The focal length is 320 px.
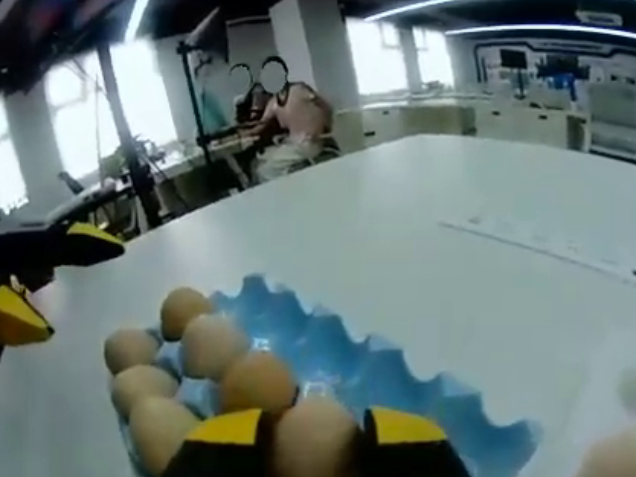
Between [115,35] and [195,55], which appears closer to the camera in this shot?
[195,55]

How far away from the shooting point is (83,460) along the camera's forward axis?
13.0 cm

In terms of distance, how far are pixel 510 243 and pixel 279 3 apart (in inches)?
180.53

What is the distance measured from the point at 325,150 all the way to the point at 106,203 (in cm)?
184.3

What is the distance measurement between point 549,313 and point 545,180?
1.236ft

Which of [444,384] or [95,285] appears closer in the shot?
[444,384]

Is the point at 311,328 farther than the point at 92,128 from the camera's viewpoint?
No

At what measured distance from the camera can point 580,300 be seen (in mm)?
188

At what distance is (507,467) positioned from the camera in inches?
3.50

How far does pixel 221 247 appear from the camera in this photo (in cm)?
41.2

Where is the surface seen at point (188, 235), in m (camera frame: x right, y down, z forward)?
(-0.209, -0.007, 0.489)

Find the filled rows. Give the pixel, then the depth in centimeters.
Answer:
(206,343), 16.0 centimeters

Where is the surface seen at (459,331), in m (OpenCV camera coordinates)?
(0.098, 0.063, 0.198)

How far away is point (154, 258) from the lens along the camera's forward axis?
1.405 feet

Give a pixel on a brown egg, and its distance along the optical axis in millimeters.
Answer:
(314, 459), 92 millimeters

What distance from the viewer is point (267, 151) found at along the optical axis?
2274 millimetres

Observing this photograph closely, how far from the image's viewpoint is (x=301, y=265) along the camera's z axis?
0.325m

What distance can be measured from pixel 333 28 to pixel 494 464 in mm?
4658

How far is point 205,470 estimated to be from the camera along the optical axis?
0.194ft
